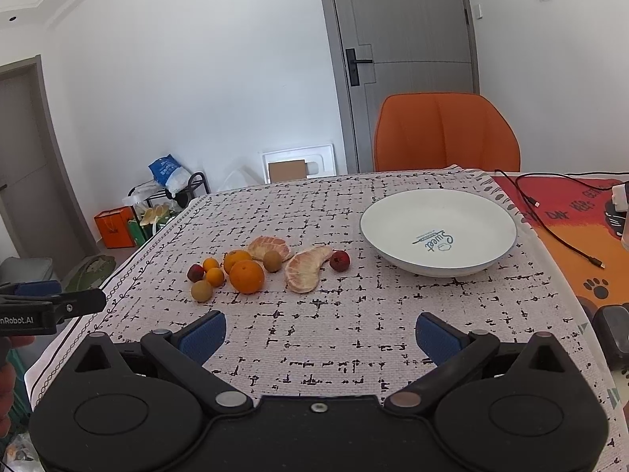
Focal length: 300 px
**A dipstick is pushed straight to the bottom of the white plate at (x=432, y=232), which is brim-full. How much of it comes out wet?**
0.03m.

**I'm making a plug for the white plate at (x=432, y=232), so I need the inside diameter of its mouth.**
0.18m.

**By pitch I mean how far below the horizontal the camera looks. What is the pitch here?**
30 degrees.

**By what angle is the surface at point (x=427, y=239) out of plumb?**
90 degrees.

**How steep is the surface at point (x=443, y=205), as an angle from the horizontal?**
41 degrees.

